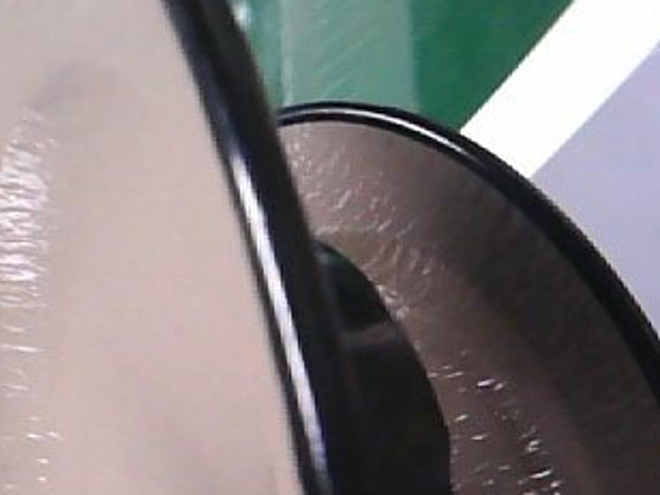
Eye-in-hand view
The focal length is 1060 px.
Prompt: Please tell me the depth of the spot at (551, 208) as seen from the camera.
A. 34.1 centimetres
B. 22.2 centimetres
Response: B

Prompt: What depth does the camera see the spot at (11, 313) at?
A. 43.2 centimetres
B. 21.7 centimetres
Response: B

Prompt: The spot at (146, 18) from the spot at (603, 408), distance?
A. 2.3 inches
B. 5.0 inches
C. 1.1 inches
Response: B

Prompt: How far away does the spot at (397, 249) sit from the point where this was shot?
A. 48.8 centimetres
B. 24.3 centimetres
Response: B

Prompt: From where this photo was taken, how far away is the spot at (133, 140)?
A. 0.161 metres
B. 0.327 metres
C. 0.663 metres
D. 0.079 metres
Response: A

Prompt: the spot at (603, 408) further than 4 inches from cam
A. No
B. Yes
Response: B

